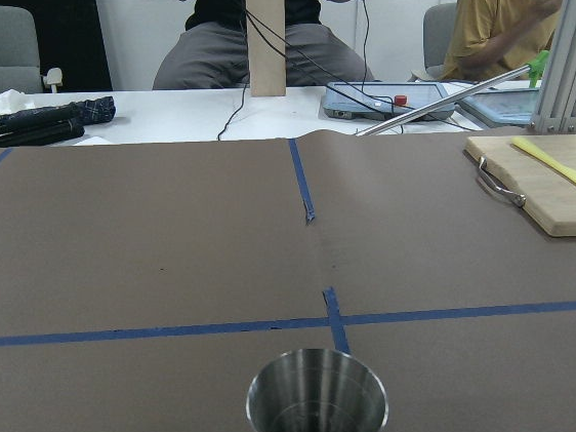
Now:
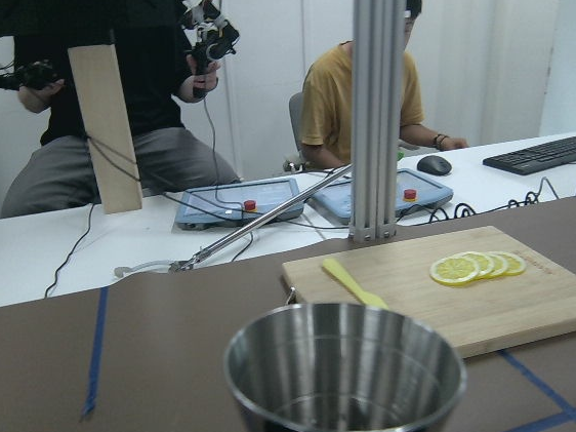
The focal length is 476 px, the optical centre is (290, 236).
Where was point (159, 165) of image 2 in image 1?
[298, 59]
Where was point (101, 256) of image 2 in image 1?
[256, 129]
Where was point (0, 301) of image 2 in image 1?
hidden
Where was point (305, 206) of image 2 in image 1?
[454, 110]
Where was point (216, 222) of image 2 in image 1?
[365, 112]
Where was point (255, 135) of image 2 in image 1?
[377, 51]
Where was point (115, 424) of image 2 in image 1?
[337, 232]
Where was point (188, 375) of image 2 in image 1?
[393, 208]
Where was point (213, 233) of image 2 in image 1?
[360, 123]
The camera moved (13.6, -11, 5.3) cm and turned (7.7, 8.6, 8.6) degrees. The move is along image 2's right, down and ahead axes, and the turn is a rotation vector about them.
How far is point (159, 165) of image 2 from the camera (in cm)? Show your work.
In image 1: (298, 59)
Lens distortion: small
Without the rotation = (298, 59) rotated by (-7.7, -8.6, -8.6) degrees = (206, 133)
Shift in x = 206 − 159 = 47 px
Pixels from centre = 206 − 290 = -84 px
Depth = (focal length × move right − pixels from centre × move ahead) ÷ shift = (476 × 13.6 − (-84) × 5.3) ÷ 47 = (6473.6 − (-445.2)) ÷ 47 = 6918.8 ÷ 47 = 147.2 cm
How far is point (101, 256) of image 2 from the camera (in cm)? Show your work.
In image 1: (256, 129)
Lens distortion: small
Without the rotation = (256, 129) rotated by (-7.7, -8.6, -8.6) degrees = (173, 204)
Shift in x = 173 − 101 = 72 px
Pixels from centre = 173 − 290 = -117 px
Depth = (focal length × move right − pixels from centre × move ahead) ÷ shift = (476 × 13.6 − (-117) × 5.3) ÷ 72 = (6473.6 − (-620.1)) ÷ 72 = 7093.7 ÷ 72 = 98.5 cm
